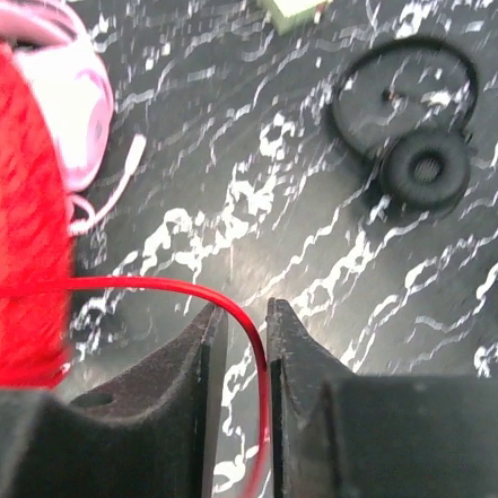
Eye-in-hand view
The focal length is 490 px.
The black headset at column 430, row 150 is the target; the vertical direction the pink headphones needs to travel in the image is down.
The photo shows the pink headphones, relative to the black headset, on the left.
